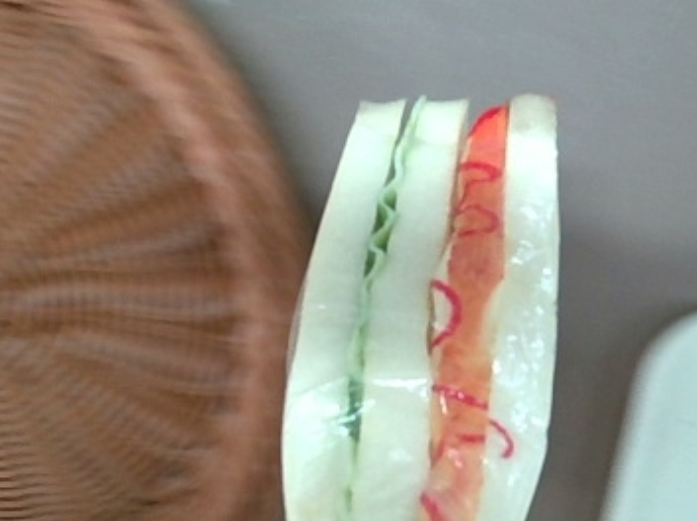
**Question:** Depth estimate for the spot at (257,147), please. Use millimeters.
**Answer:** 242 mm

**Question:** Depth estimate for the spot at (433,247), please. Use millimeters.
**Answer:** 134 mm

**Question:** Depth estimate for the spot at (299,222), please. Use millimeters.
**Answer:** 301 mm

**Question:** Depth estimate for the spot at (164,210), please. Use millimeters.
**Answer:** 297 mm

